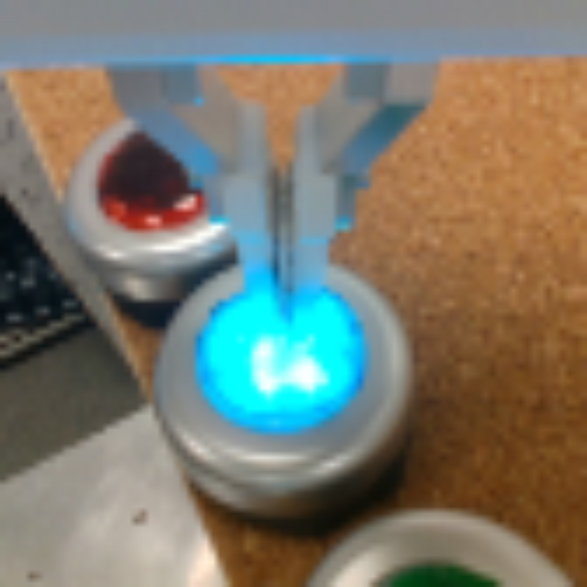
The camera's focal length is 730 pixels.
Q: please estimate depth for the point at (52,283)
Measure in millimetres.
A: 1988 millimetres
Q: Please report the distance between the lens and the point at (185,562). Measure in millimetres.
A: 644 millimetres
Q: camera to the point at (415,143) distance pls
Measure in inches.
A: 10.6 inches
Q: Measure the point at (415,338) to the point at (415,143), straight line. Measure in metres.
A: 0.081 metres
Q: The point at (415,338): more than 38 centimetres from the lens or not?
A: nope
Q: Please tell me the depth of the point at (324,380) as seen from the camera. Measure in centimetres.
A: 16.6 centimetres
